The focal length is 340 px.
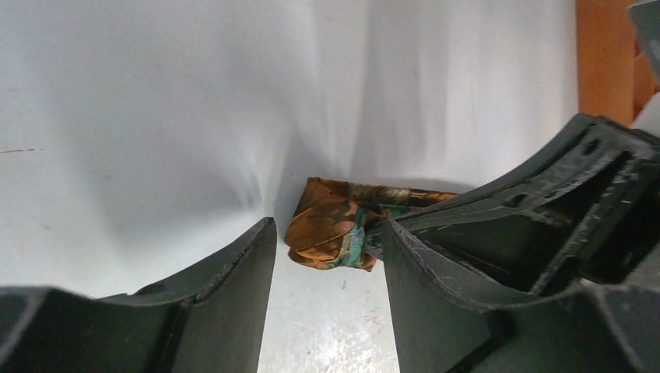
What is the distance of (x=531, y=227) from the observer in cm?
14.5

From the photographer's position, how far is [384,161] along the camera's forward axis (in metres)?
0.208

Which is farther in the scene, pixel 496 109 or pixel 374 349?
pixel 496 109

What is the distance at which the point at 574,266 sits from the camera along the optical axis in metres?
0.132

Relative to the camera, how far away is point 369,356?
22.0 centimetres

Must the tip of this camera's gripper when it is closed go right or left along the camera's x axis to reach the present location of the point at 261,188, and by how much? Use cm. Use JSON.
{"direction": "left", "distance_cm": 3.1}

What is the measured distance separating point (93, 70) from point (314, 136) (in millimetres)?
96

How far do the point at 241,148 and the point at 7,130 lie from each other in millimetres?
77

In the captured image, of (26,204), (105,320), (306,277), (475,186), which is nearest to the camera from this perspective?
(105,320)

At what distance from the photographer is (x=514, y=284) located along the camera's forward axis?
0.498ft

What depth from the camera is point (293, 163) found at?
0.169 meters

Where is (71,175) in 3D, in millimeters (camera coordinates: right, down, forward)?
(-91, -4, 115)

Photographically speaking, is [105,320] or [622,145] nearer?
[105,320]

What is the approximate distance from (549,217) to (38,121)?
192mm

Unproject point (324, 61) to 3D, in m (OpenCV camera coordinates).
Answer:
(-0.004, -0.065, 0.174)

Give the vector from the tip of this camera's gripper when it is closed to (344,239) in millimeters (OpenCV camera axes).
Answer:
(8, 8, 12)

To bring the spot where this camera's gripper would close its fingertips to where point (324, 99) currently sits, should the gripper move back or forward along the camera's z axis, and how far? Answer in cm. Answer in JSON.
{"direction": "forward", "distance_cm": 2.7}

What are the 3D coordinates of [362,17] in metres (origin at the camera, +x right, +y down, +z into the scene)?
(0.017, -0.095, 0.185)

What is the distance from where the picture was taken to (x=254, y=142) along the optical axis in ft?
0.509

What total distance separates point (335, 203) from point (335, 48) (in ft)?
0.273

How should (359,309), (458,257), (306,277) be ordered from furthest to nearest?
(359,309) > (306,277) > (458,257)

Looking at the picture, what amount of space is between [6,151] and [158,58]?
5.7cm

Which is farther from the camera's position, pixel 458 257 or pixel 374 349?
pixel 374 349

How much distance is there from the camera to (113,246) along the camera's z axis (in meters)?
0.125

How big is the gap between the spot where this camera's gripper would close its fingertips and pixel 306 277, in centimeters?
4.7

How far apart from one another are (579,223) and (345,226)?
9.5 cm

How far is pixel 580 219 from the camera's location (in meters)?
0.129
